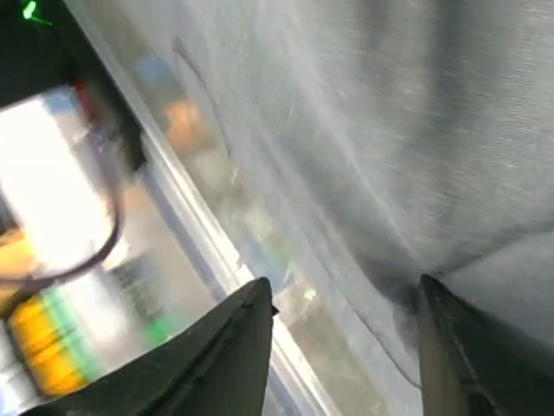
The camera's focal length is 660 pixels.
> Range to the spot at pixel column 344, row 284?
197mm
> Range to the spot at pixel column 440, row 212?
127mm
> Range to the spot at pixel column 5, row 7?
406mm
